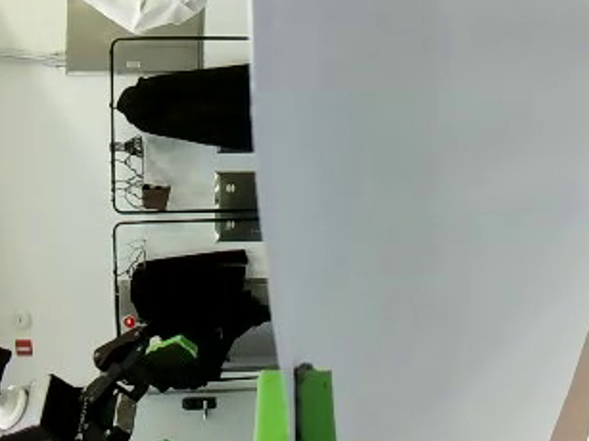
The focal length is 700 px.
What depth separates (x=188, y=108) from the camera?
4.006 metres

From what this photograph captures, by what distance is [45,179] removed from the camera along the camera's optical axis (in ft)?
14.086

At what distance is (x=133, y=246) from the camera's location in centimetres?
444.6

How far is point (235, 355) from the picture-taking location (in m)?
4.870

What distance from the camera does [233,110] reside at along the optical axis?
4.037 m

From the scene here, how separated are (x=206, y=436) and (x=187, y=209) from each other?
162.1cm

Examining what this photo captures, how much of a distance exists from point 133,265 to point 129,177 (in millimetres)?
577

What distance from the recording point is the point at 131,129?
169.25 inches

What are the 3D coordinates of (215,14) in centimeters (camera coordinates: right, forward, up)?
(-49.8, 423.9, 130.0)

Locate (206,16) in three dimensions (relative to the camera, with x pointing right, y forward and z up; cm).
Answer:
(-55.9, 423.6, 128.8)

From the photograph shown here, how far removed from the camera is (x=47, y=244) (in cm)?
437.1

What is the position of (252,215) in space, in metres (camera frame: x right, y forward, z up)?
(-0.269, 4.417, 0.030)

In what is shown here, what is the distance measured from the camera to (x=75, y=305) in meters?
4.468

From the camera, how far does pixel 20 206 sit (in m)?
4.302
